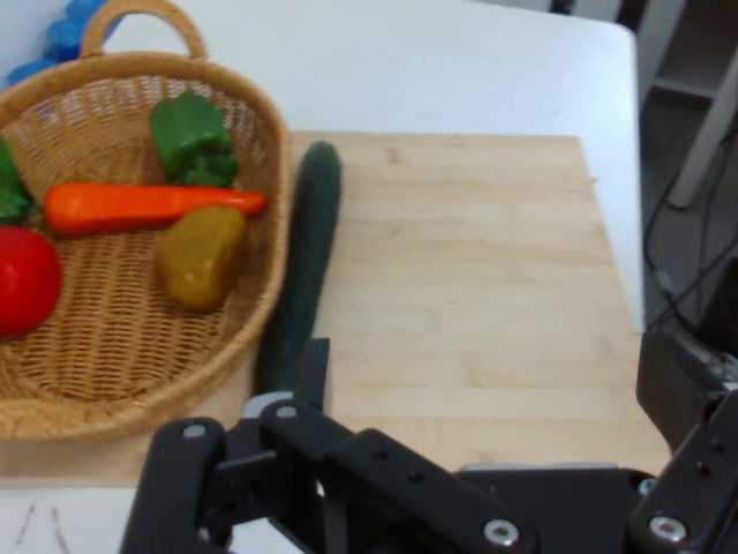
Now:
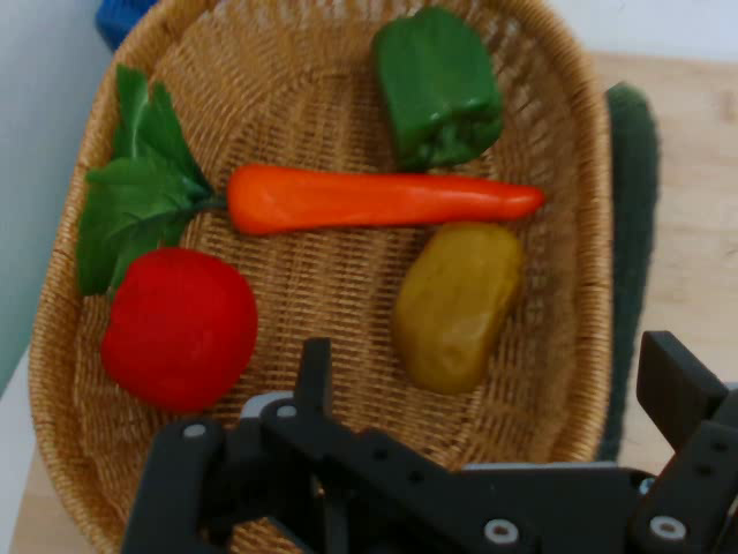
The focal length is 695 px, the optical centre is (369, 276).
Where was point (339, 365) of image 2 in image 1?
[125, 310]
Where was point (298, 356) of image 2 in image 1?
[95, 307]
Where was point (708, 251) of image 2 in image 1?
[380, 231]
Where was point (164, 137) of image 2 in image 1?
[1, 166]
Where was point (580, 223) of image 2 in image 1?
[277, 196]
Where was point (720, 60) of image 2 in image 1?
[389, 133]
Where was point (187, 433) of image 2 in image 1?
on the gripper
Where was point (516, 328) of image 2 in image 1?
[248, 277]
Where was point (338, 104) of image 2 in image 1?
[134, 162]
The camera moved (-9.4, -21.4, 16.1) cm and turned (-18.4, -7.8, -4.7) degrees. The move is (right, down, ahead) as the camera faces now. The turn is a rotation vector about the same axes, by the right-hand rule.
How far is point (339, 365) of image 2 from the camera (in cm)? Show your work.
In image 1: (125, 310)
Lens distortion: small
Corrected for the turn = (125, 310) rotated by (18.4, 7.8, 4.7) degrees = (227, 68)
Parallax in y = 68 - 365 = -297 px
Pixels from centre = 68 - 276 = -208 px
Depth = (focal length * move down - pixels from centre * move ahead) / parallax = (695 * (-21.4) - (-208) * 16.1) / (-297) = (-14873 - (-3348.8)) / (-297) = -11524.2 / (-297) = 38.8 cm
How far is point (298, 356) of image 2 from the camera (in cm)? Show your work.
In image 1: (95, 307)
Lens distortion: small
Corrected for the turn = (95, 307) rotated by (18.4, 7.8, 4.7) degrees = (199, 63)
Parallax in y = 63 - 356 = -293 px
Pixels from centre = 63 - 276 = -213 px
Depth = (focal length * move down - pixels from centre * move ahead) / parallax = (695 * (-21.4) - (-213) * 16.1) / (-293) = (-14873 - (-3429.3)) / (-293) = -11443.7 / (-293) = 39.1 cm
